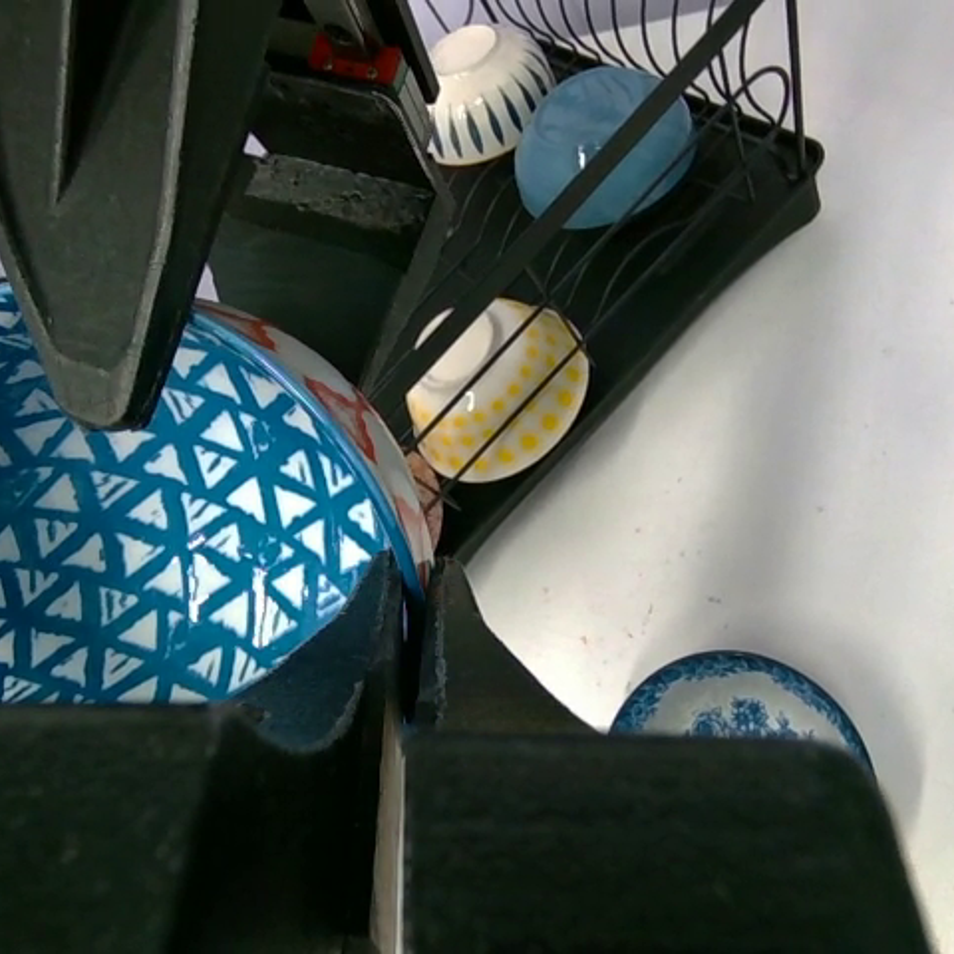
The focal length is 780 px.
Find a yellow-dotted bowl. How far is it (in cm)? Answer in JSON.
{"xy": [487, 412], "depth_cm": 43.6}
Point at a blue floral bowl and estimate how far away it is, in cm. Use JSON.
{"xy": [712, 694], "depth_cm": 36.3}
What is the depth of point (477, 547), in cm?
50.5
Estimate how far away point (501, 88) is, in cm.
53.0
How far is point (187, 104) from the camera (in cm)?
10.3
